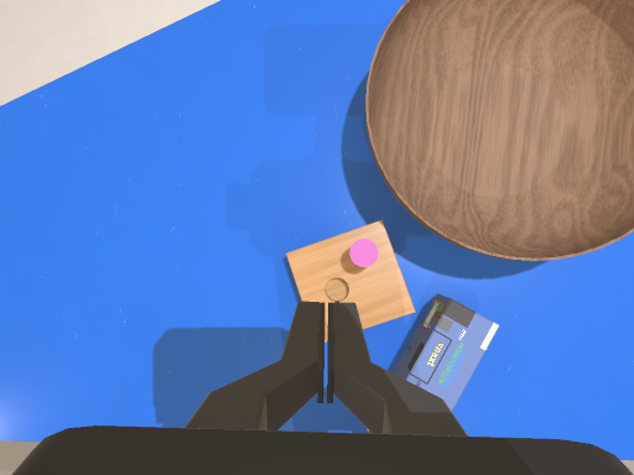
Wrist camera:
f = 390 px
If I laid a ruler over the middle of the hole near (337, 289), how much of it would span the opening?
1.4 cm

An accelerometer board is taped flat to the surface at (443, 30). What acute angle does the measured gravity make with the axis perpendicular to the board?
40°

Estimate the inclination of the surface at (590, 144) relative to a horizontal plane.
26°

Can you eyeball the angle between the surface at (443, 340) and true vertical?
90°

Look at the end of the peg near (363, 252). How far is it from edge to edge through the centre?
1.5 cm

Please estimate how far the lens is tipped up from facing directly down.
7°

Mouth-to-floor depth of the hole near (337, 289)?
0.7 cm

